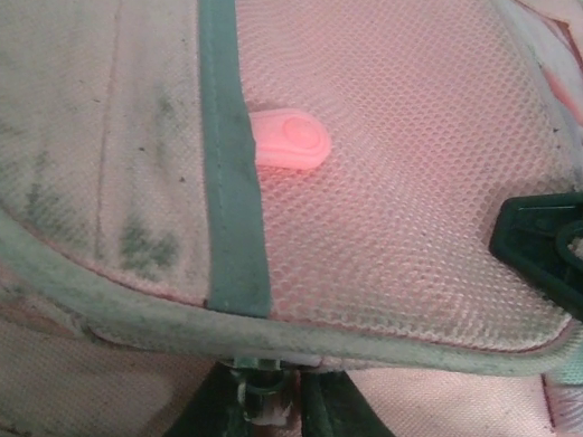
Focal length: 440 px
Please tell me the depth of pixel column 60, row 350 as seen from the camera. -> Pixel column 60, row 350 sits about 12.3 cm away.
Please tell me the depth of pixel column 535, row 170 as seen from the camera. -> Pixel column 535, row 170 sits about 15.1 cm away.
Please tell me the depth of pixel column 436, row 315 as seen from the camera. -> Pixel column 436, row 315 sits about 11.5 cm away.
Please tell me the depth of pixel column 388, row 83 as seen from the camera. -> Pixel column 388, row 83 sits about 16.7 cm away.
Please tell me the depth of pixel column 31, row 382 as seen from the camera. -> Pixel column 31, row 382 sits about 12.1 cm away.
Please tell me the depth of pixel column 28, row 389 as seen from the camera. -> Pixel column 28, row 389 sits about 12.1 cm away.
